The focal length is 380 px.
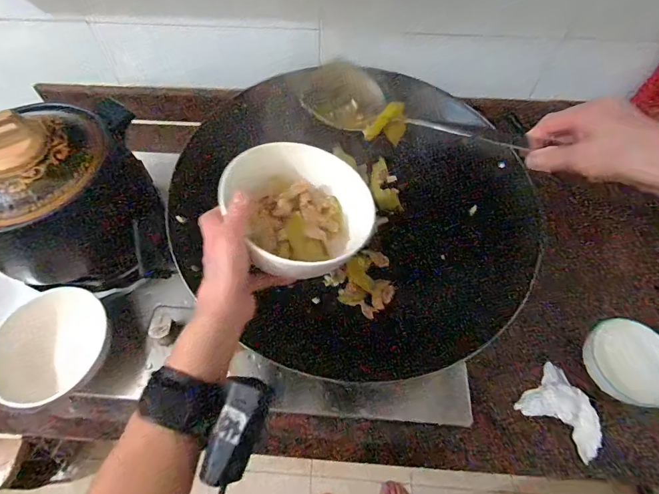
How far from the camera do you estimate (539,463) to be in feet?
1.739

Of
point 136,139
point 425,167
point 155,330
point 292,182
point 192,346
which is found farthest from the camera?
point 136,139

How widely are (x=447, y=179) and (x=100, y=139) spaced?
51.9 cm

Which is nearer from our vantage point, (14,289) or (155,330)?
(155,330)

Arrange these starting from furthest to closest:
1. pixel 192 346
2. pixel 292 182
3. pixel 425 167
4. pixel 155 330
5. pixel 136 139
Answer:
pixel 136 139 > pixel 425 167 > pixel 155 330 > pixel 292 182 > pixel 192 346

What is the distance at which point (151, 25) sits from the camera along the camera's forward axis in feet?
2.161

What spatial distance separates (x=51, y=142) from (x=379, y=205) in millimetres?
465

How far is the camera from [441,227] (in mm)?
595

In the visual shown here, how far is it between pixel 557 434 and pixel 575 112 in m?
0.444

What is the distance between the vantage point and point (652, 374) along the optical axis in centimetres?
55.8

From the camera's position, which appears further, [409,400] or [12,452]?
[12,452]

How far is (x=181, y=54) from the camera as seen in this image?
0.704 m

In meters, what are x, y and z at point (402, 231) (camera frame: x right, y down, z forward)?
(0.118, -0.028, 0.607)

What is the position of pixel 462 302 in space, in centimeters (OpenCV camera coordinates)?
(19.8, 8.0, 57.7)

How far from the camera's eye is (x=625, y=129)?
0.919ft

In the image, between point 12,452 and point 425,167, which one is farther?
point 12,452

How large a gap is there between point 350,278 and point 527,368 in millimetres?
298

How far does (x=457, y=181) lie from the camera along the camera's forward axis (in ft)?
1.895

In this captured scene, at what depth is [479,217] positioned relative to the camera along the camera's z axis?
1.853 feet

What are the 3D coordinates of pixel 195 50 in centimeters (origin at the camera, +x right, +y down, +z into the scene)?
(-26.2, -38.9, 70.0)

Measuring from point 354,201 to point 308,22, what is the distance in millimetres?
396

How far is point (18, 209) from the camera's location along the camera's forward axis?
427 mm

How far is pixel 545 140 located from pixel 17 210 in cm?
57.4
